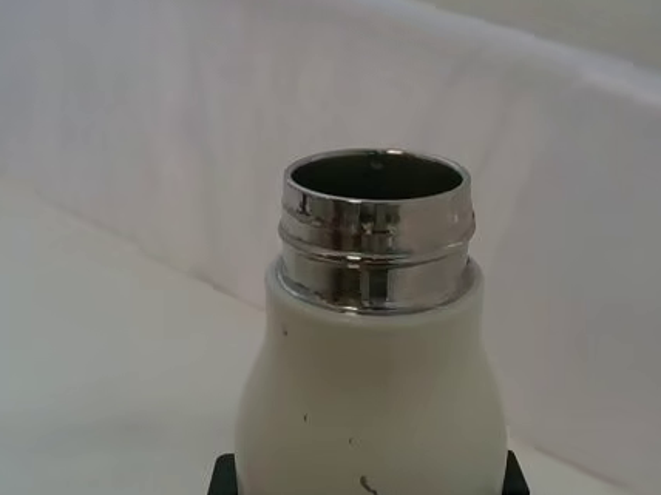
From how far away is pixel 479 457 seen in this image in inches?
5.33

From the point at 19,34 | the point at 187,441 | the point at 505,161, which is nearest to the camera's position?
the point at 187,441

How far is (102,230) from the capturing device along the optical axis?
0.66 metres

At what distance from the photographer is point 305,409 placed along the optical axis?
129mm

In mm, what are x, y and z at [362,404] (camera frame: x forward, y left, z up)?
(124, -7, -33)

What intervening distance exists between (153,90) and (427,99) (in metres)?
0.26

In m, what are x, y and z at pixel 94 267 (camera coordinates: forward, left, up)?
(0.607, 0.234, -0.020)

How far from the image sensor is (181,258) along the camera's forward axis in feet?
2.03

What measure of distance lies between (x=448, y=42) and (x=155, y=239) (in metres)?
0.35

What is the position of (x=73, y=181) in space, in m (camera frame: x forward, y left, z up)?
(0.656, 0.274, 0.071)

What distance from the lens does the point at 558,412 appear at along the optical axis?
0.48 metres

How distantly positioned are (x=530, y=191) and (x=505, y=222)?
29 millimetres

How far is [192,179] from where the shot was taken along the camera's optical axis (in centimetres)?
58.2

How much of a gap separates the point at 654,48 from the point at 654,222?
0.13 meters

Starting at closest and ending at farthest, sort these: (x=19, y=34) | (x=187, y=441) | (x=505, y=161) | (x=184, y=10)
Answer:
(x=187, y=441) < (x=505, y=161) < (x=184, y=10) < (x=19, y=34)

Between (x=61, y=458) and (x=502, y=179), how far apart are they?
0.35m

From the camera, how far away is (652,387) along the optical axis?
0.44 m

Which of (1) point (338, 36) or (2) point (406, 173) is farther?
(1) point (338, 36)

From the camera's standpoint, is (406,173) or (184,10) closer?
(406,173)

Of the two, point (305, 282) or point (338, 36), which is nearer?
point (305, 282)

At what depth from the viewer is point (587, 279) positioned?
440 mm

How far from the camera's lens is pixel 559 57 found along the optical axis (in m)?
0.42

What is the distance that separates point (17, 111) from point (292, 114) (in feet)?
1.11
